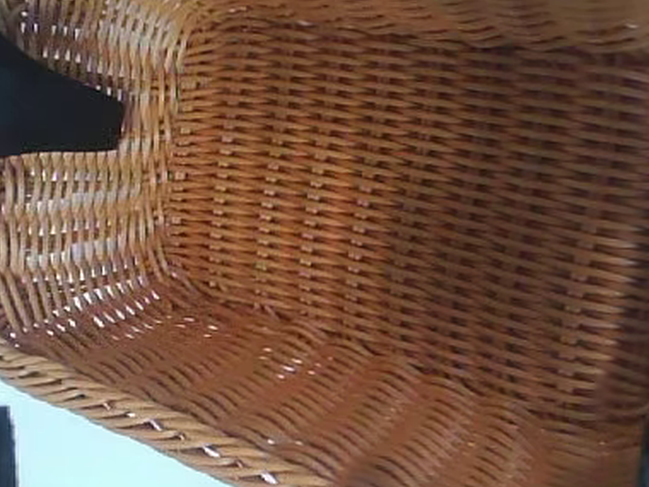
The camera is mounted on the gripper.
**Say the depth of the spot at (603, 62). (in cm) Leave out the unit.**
28.1

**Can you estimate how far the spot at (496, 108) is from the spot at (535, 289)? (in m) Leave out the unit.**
0.064

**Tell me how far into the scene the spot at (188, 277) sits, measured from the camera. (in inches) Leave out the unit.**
14.8

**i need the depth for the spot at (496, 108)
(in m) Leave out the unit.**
0.301

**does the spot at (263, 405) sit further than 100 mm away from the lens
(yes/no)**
Yes

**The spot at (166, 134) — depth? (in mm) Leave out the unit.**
372

